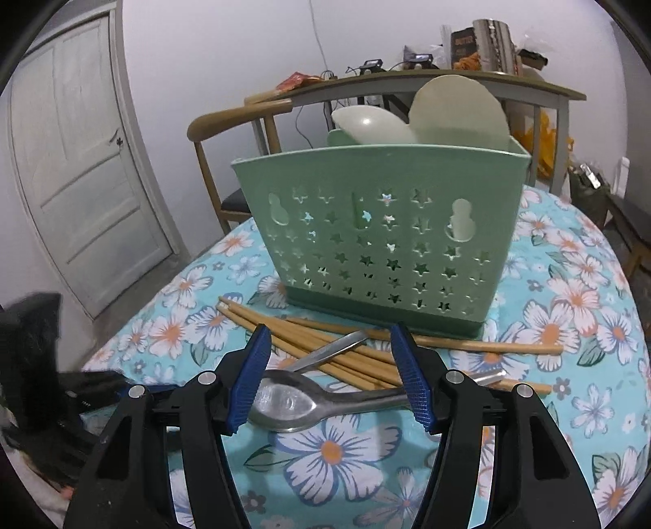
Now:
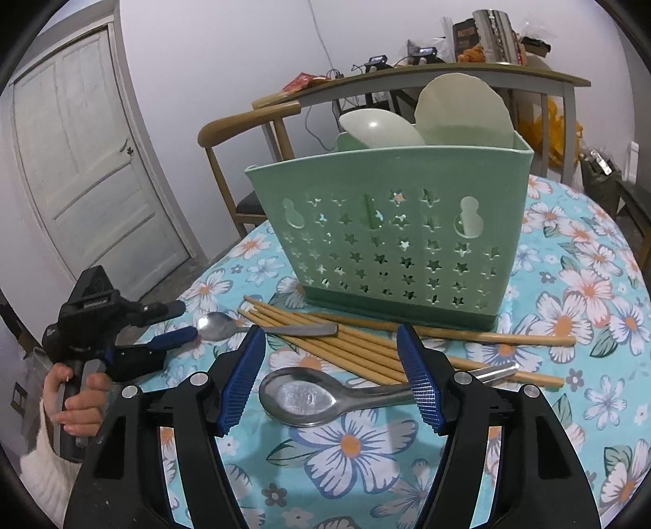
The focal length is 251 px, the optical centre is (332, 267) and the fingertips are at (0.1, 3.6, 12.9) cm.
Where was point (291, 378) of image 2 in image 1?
[270, 381]
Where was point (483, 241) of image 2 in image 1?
[474, 246]
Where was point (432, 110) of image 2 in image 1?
[427, 109]
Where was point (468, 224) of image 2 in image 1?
[459, 228]
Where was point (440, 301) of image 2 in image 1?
[426, 306]
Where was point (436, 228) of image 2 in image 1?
[426, 230]
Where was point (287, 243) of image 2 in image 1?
[270, 241]
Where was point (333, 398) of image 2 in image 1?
[314, 402]
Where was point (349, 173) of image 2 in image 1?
[338, 169]
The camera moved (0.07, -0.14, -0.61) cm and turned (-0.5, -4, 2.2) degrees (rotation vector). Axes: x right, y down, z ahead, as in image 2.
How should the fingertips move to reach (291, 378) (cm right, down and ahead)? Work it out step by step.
Match in image 1: (270, 381)
Lens distortion: small
Corrected for the turn = (270, 381) rotated by (0.5, 4, -2.2) degrees = (293, 379)
Disparity in x = 293 − 291 = 2 px, too small to triangulate
Depth by eye ≈ 16.4 cm
Right of the camera ≈ -3.0 cm
Down from the camera ≈ 7.8 cm
From the fingertips = (right, down, depth) − fingertips = (-3.0, 7.8, 16.4) − (0.1, 3.6, 12.9) = (-3.1, 4.2, 3.5) cm
Between the fingers? no
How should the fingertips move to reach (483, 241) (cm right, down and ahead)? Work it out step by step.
Match in image 1: (474, 246)
Lens distortion: too large to triangulate
Depth by eye ≈ 12.0 cm
Right of the camera ≈ 8.3 cm
Down from the camera ≈ -1.4 cm
From the fingertips = (right, down, depth) − fingertips = (8.3, -1.4, 12.0) − (0.1, 3.6, 12.9) = (8.2, -5.0, -0.9) cm
Between the fingers? no
